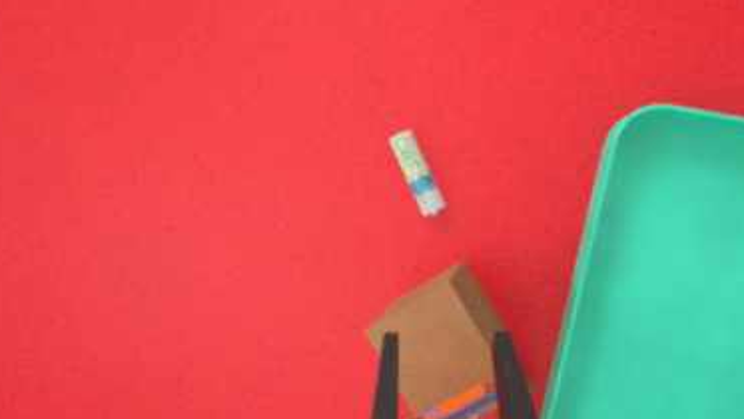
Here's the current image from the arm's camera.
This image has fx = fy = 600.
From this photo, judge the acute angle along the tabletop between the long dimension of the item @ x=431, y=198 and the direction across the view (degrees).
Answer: Approx. 65°.
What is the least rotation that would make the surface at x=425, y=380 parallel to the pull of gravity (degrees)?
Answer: Approx. 90°.
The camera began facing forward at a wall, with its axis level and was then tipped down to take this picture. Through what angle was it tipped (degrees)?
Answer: Approx. 76°.
